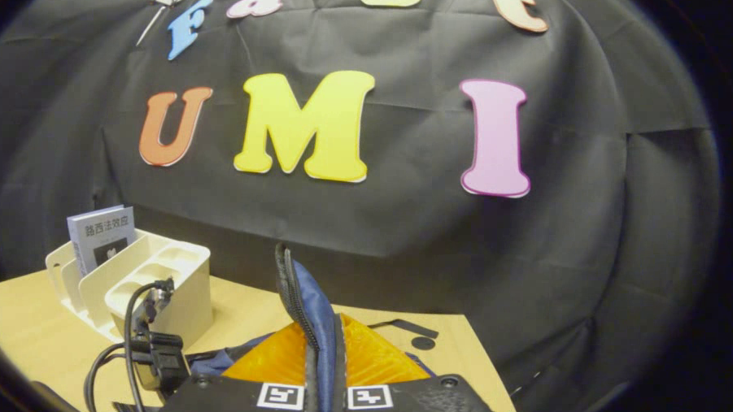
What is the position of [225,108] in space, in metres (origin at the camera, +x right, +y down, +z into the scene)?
(-0.386, -0.326, 0.640)

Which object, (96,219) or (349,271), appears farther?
(349,271)

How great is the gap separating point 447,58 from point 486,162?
1.015ft

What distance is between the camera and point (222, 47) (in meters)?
0.628

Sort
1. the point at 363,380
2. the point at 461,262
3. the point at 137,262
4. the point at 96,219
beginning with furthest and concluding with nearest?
1. the point at 461,262
2. the point at 137,262
3. the point at 96,219
4. the point at 363,380

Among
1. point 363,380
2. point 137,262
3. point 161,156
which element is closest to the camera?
point 363,380

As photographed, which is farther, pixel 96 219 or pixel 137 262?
pixel 137 262

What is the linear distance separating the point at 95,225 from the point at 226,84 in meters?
0.572

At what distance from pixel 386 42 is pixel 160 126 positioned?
2.498 ft

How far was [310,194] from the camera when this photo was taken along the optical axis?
61.8cm

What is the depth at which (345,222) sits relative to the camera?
61.0cm

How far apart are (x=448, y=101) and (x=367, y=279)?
51.3cm

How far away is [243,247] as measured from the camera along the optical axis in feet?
2.136

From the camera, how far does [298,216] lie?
0.624 meters

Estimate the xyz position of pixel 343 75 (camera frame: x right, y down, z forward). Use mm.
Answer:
(-43, -366, 590)

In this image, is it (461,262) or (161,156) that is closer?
(461,262)

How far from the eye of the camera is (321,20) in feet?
1.950

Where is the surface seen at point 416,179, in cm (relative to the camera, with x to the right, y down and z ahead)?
(10.9, -6.7, 57.5)

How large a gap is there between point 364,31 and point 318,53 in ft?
0.485

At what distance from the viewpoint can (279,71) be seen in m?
0.616

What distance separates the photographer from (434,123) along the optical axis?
1.840 feet

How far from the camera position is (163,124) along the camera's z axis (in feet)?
2.173

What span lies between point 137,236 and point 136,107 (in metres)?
0.667
